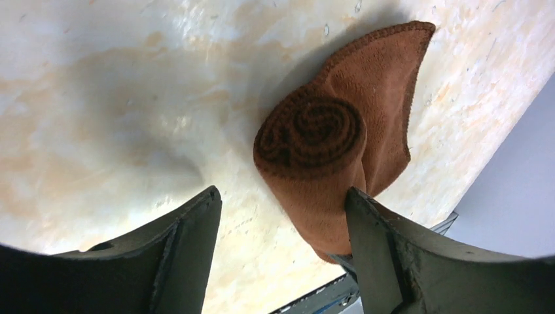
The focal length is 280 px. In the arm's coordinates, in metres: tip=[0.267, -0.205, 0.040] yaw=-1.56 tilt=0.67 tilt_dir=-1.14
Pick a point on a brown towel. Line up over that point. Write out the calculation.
Brown towel: at (311, 134)
Spot straight below the gripper: (282, 193)
Gap right in the image ≈ 0.019 m
Gap up in the image ≈ 0.029 m
Image right, in the arm's axes = (cos(yaw), sin(yaw)) = (cos(-1.56), sin(-1.56)) = (0.011, -1.000)
Image up, in the arm's axes = (-sin(yaw), cos(yaw)) = (1.000, 0.011)
Move = gap right × image right + gap up × image up = 0.019 × (0.011, -1.000) + 0.029 × (1.000, 0.011) = (0.029, -0.019) m
Goal = tip + move = (0.267, -0.205) + (0.029, -0.019) = (0.296, -0.224) m
Distance to move = √(0.029² + (-0.019)²) = 0.035 m
Lined up before the move (within 0.02 m)? 0.035 ≥ 0.02, so no
